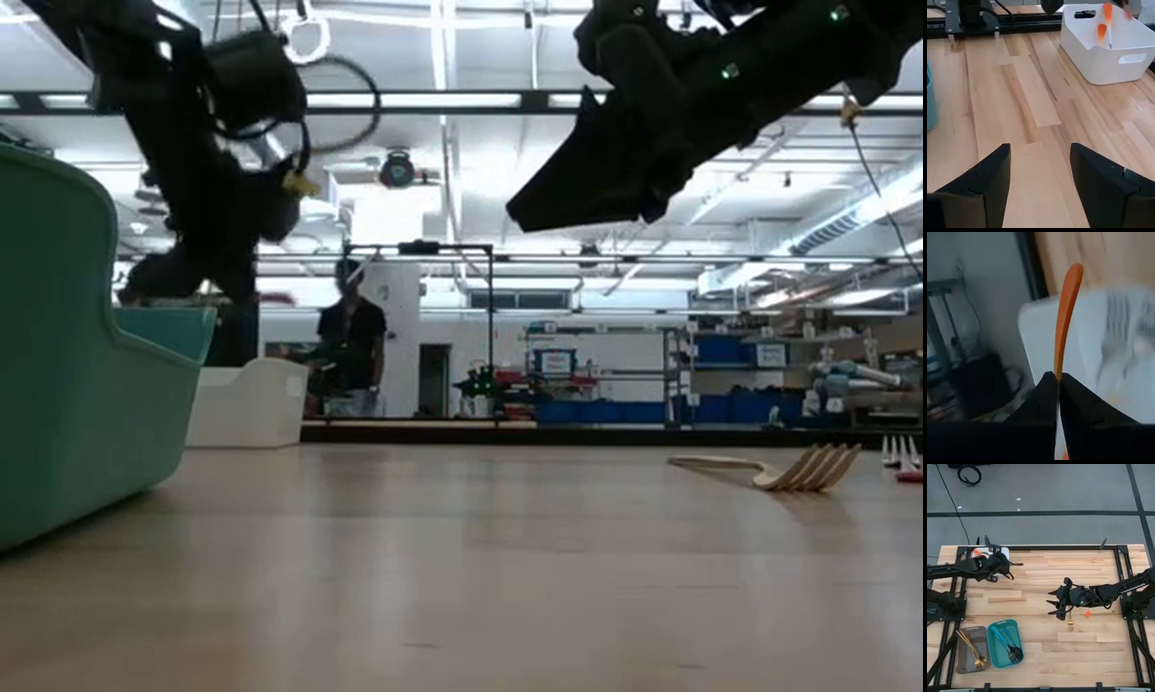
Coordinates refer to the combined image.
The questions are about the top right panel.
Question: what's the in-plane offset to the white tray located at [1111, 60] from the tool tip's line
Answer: 14.2 cm right, 2.1 cm up.

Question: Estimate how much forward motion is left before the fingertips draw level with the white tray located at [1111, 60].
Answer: 27.1 cm.

